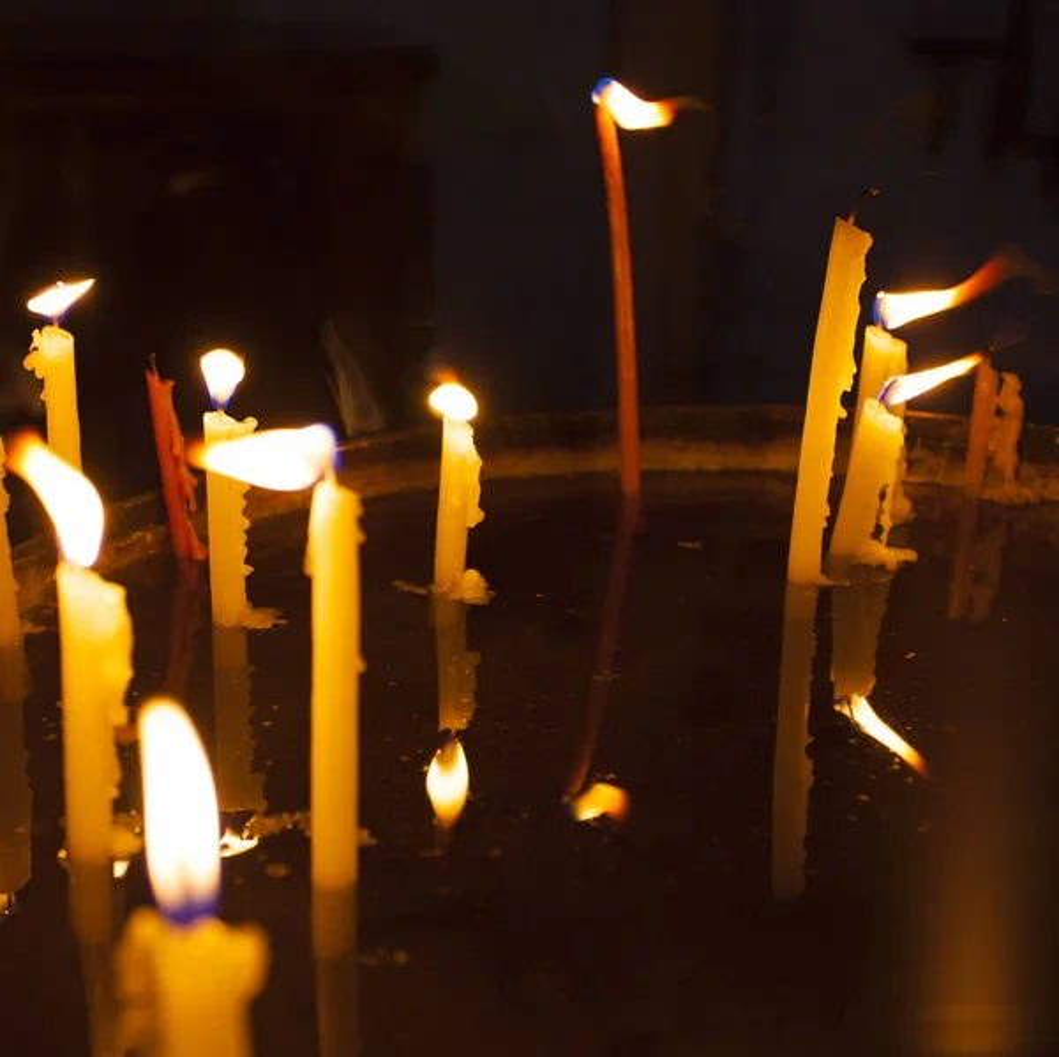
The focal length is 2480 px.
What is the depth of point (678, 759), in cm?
57.6
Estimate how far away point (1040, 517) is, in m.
0.735
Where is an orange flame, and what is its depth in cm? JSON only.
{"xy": [950, 297], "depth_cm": 69.5}
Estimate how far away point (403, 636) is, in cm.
64.5
